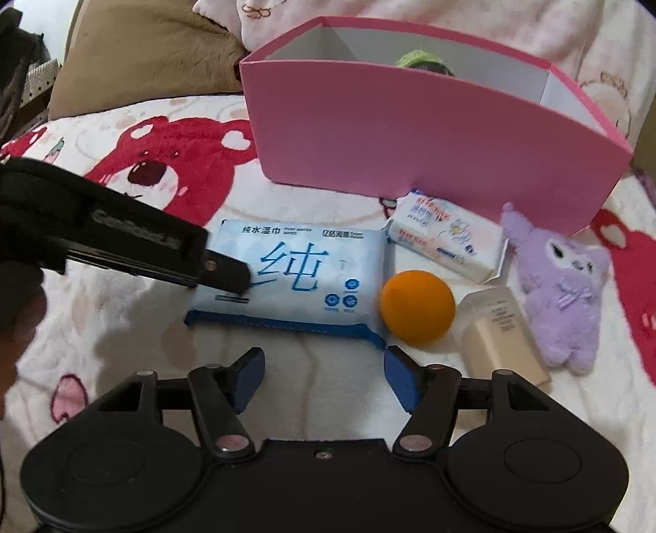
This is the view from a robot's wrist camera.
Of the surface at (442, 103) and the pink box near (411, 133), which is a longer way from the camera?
the pink box near (411, 133)

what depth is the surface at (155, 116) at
35.3 cm

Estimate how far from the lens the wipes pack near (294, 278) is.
17.6 cm

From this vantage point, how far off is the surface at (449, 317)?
14.9 cm

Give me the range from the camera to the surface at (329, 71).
15.8 cm

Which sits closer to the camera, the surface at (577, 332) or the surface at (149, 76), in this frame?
the surface at (577, 332)

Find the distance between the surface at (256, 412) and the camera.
14.2 cm

